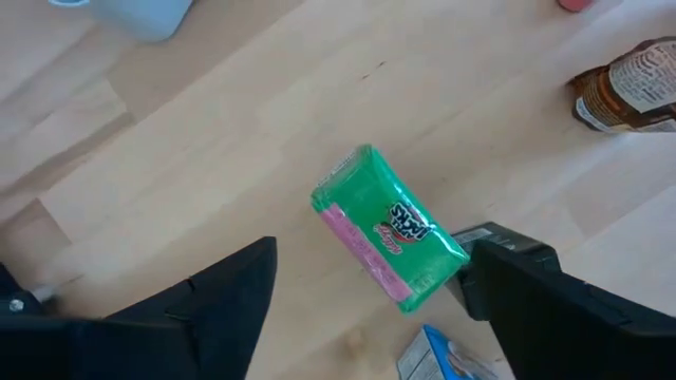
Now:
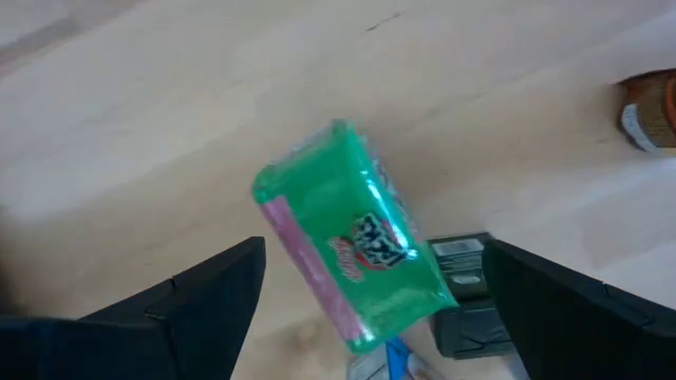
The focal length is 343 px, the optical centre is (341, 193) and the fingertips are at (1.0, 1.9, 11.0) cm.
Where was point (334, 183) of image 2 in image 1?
[369, 186]
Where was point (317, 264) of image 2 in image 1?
[367, 246]
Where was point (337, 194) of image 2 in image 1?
[373, 193]
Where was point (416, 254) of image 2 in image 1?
[436, 227]
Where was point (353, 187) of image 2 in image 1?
[383, 186]
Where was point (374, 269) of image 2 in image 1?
[409, 242]
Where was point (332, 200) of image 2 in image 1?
[370, 198]
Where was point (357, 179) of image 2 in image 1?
[385, 181]
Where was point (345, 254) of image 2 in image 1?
[386, 235]
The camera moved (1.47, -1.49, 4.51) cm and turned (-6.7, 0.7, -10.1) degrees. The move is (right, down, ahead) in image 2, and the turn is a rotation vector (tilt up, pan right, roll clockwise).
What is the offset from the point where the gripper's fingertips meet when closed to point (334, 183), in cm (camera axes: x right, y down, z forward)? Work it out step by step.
In image 1: (369, 186)
Lens distortion: small
Without the rotation = (369, 186) rotated by (6.7, -0.7, 10.1) degrees = (369, 151)
Parallax in x = 369 − 334 = 35 px
Pixels from centre = 369 − 341 = 28 px
Depth = (focal length × move right − pixels from centre × move ahead) / parallax = (343 × 1.47 − 28 × 4.51) / 35 = (504.21 − 126.28) / 35 = 377.93 / 35 = 10.8 cm
Right of the camera = (x − centre x) × depth / focal length = (334 − 341) × 10.8 / 343 = -0.2 cm
Down from the camera = (y − centre y) × depth / focal length = (183 − 193) × 10.8 / 343 = -0.3 cm
Offset = (right, down, depth) − fingertips = (-0.2, -0.3, 10.8) − (1.0, 1.9, 11.0) = (-1.2, -2.2, -0.2) cm
Between the fingers? no
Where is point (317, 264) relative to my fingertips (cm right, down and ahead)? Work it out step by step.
In image 1: (367, 246)
Lens distortion: small
Without the rotation = (367, 246) rotated by (6.7, -0.7, 10.1) degrees = (356, 209)
Parallax in y = 209 − 264 = -55 px
Pixels from centre = 209 − 193 = 16 px
Depth = (focal length × move down − pixels from centre × move ahead) / parallax = (343 × (-1.49) − 16 × 4.51) / (-55) = (-511.07 − 72.16) / (-55) = -583.23 / (-55) = 10.6 cm
Right of the camera = (x − centre x) × depth / focal length = (317 − 341) × 10.6 / 343 = -0.7 cm
Down from the camera = (y − centre y) × depth / focal length = (264 − 193) × 10.6 / 343 = 2.2 cm
Offset = (right, down, depth) − fingertips = (-0.7, 2.2, 10.6) − (1.0, 1.9, 11.0) = (-1.7, 0.3, -0.4) cm
Between the fingers? yes
